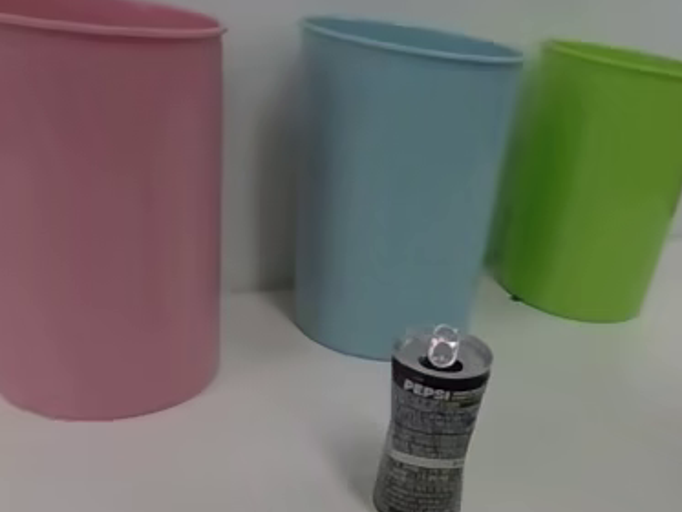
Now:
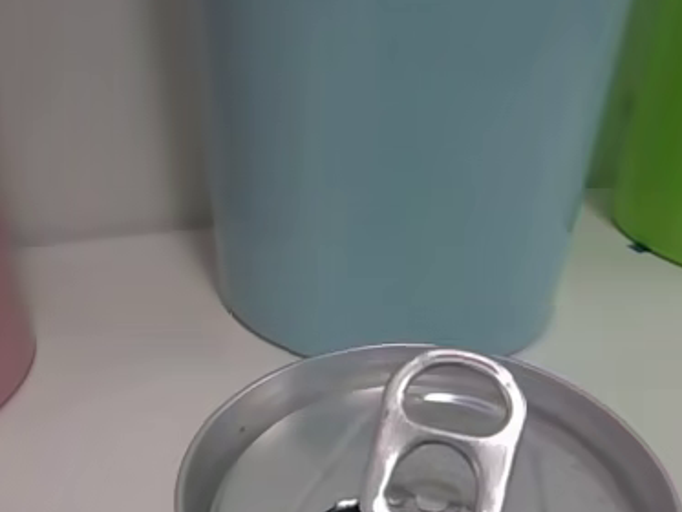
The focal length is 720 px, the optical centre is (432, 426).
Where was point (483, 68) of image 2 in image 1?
[435, 226]
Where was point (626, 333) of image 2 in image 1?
[506, 342]
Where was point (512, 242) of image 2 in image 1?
[448, 297]
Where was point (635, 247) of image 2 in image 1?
[513, 298]
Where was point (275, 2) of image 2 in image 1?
[349, 200]
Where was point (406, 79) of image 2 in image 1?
[403, 231]
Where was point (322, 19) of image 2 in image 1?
[370, 208]
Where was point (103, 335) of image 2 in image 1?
[247, 343]
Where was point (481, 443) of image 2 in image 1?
[450, 342]
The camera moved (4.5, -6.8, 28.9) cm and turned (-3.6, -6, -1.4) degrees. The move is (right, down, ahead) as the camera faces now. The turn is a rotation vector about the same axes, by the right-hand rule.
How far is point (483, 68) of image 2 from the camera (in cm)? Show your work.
Same point in image 1: (435, 226)
Lens distortion: small
Without the rotation = (435, 226) rotated by (3.6, 6, 1.4) degrees = (517, 176)
Shift in y = 176 − 68 = 108 px
Pixels from centre = 176 − 426 = -250 px
Depth = (focal length × move down − pixels from centre × move ahead) / shift = (720 × (-6.8) − (-250) × 28.9) / 108 = (-4896 − (-7225)) / 108 = 2329 / 108 = 21.6 cm
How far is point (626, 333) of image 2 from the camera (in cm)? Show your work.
Same point in image 1: (506, 342)
Lens distortion: small
Without the rotation = (506, 342) rotated by (3.6, 6, 1.4) degrees = (587, 297)
Shift in x = 587 − 626 = -39 px
Pixels from centre = 587 − 432 = 155 px
Depth = (focal length × move right − pixels from centre × move ahead) / shift = (720 × 4.5 − 155 × 28.9) / (-39) = (3240 − 4479.5) / (-39) = -1239.5 / (-39) = 31.8 cm
